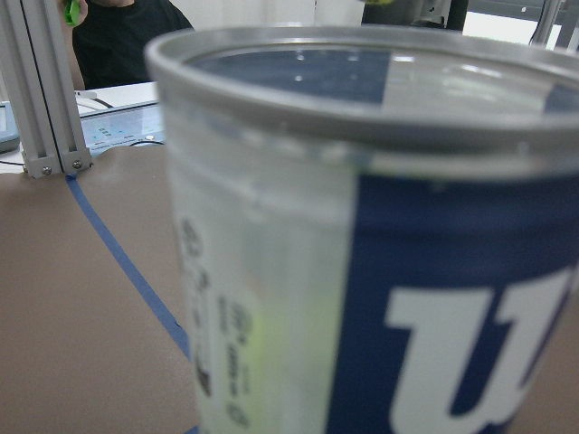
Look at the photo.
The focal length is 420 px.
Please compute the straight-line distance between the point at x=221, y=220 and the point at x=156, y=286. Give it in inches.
9.7 inches.
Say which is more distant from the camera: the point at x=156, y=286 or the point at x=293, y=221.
The point at x=156, y=286.
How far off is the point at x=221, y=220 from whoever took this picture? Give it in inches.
4.7 inches.
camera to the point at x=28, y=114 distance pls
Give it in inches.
17.5 inches.
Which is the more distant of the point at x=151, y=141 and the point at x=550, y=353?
The point at x=151, y=141.
